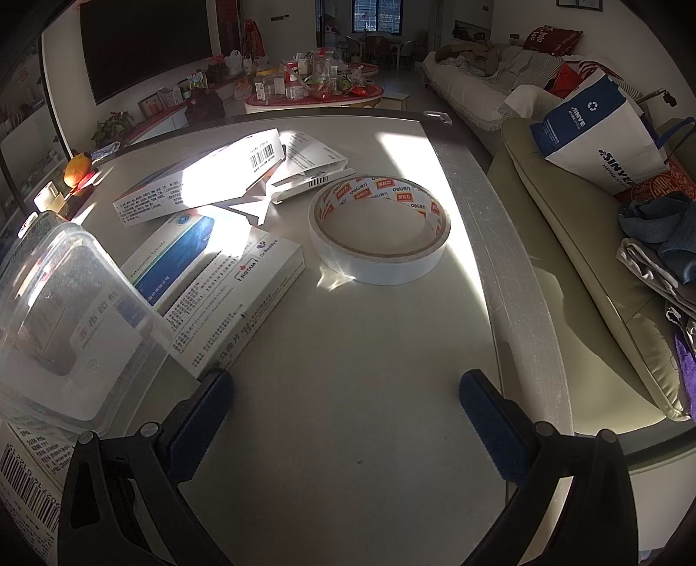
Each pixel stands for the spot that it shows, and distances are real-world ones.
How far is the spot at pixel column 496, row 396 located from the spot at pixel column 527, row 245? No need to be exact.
Close to 590 mm.
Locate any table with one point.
column 348, row 348
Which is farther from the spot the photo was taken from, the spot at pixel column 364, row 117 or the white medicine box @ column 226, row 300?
It's the spot at pixel column 364, row 117.
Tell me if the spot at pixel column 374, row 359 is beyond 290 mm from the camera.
no
